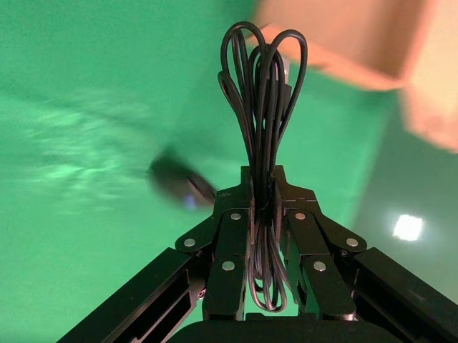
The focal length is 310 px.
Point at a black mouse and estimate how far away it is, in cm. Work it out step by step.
Pixel: (178, 181)
Opposite edges: (171, 198), (192, 170)
Span in the image = √((192 − 171)² + (198 − 170)²) = 35 px
Real span ≈ 4.1 cm
Distance = focal length × real span / span in the image = 310 × 4.1 / 35 = 36.3 cm
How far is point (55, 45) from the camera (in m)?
0.305
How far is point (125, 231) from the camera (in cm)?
36.1
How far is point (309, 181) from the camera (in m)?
0.416
